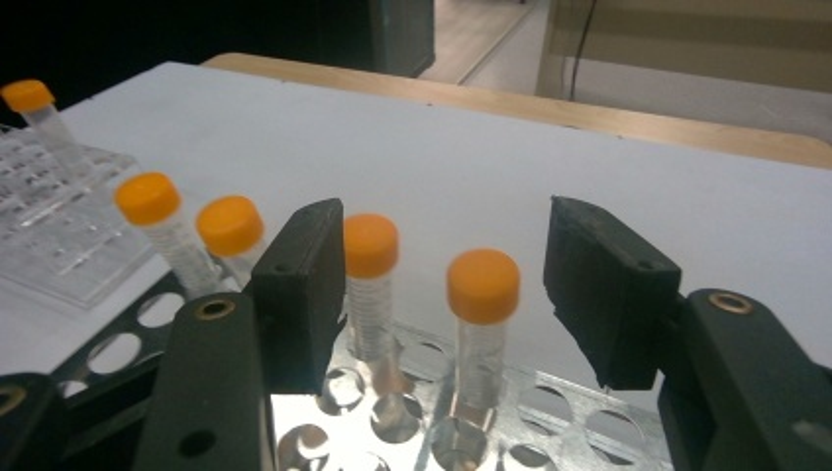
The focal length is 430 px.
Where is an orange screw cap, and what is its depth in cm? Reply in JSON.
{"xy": [148, 201], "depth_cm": 15.9}
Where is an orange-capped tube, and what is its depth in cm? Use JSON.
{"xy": [483, 271], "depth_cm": 12.0}
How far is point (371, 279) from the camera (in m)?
0.137
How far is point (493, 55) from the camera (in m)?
2.445
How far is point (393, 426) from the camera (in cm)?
14.6
